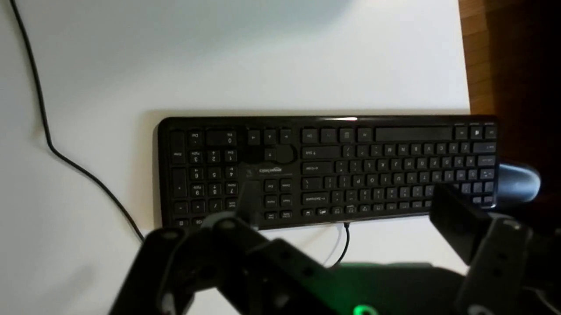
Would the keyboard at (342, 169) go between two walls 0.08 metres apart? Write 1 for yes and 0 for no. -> 0
